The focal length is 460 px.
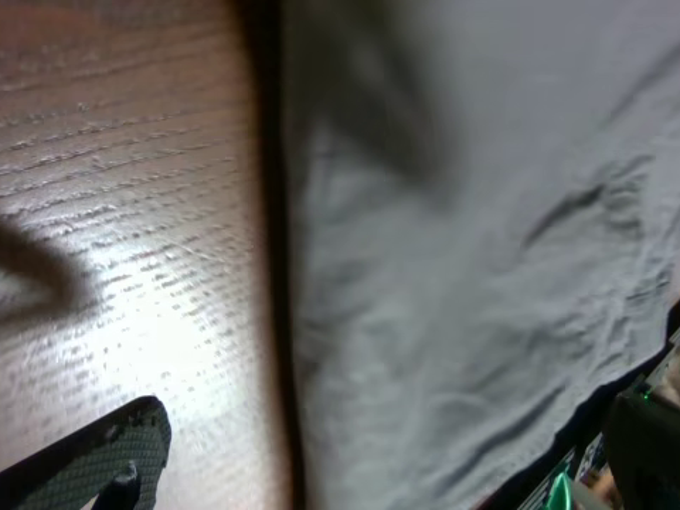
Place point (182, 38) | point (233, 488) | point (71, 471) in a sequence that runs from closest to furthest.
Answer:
point (71, 471), point (182, 38), point (233, 488)

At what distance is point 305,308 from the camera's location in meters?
0.140

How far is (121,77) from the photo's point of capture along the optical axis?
92 millimetres

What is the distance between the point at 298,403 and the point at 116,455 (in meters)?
0.085

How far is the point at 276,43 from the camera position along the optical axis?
0.106 m

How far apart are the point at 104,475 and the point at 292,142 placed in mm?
79

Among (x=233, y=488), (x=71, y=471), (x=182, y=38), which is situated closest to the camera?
(x=71, y=471)

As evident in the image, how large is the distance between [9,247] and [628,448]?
12.2 centimetres

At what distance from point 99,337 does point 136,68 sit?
0.199 feet

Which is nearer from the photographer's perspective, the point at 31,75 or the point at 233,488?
the point at 31,75

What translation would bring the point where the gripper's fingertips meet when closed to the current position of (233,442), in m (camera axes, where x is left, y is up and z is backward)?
(0.044, -0.028, -0.059)

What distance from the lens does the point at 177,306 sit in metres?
0.120

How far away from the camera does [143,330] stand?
4.63 inches

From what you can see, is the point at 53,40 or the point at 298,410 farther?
the point at 298,410

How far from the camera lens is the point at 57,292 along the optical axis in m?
0.102

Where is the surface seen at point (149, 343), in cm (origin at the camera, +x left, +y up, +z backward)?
(4.7, -2.2, -12.0)

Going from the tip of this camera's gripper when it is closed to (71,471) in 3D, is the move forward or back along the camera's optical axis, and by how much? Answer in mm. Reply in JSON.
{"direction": "back", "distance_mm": 21}

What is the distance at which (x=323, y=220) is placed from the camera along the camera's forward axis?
129 millimetres

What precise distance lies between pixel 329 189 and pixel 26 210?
0.215 feet

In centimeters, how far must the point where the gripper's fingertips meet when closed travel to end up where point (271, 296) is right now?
5.6

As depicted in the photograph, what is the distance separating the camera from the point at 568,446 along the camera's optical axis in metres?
0.414

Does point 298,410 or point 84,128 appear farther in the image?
point 298,410

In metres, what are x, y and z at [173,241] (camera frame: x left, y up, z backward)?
(0.039, 0.003, -0.112)

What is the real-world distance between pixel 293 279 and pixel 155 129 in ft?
0.181

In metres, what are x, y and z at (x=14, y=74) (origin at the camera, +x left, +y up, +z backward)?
(0.054, 0.030, -0.083)

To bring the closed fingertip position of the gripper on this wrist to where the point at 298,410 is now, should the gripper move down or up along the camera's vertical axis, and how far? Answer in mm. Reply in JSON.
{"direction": "down", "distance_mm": 22}

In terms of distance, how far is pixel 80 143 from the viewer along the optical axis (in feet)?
0.304
